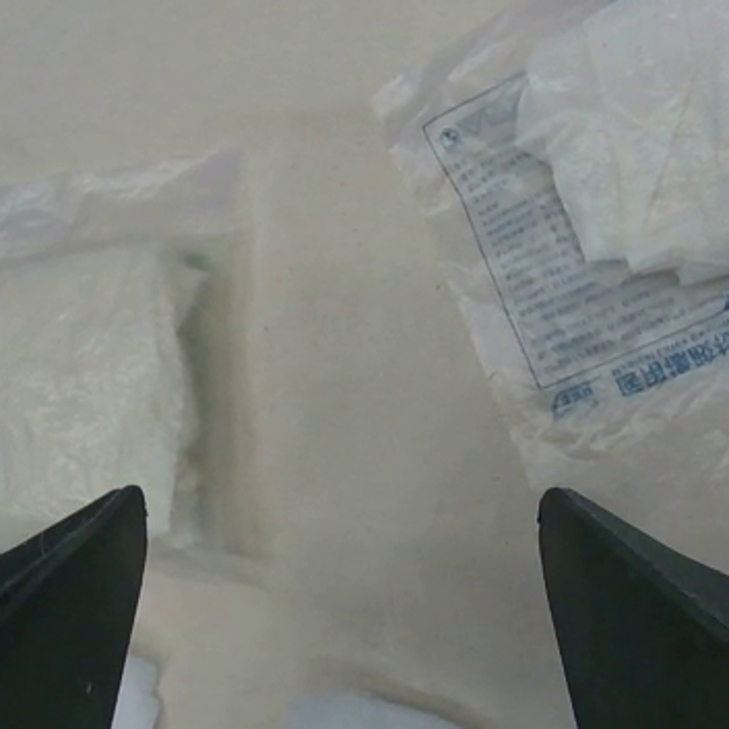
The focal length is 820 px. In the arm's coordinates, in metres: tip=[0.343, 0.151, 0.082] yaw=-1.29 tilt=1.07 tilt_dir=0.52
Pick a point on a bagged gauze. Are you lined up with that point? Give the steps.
Bagged gauze: at (688, 114)
Spot straight below the gripper: (442, 514)
Gap right in the image ≈ 0.064 m
Gap up in the image ≈ 0.088 m
Image right, in the arm's axes = (cos(yaw), sin(yaw)) = (cos(-1.29), sin(-1.29)) = (0.277, -0.961)
Image up, in the arm's axes = (-sin(yaw), cos(yaw)) = (0.961, 0.277)
Move = gap right × image right + gap up × image up = 0.064 × (0.277, -0.961) + 0.088 × (0.961, 0.277) = (0.102, -0.037) m
Target = tip + move = (0.343, 0.151) + (0.102, -0.037) = (0.445, 0.114) m
Length of the move = √(0.102² + (-0.037)²) = 0.109 m
Lined up (within 0.02 m)? 0.109 ≥ 0.02, so no
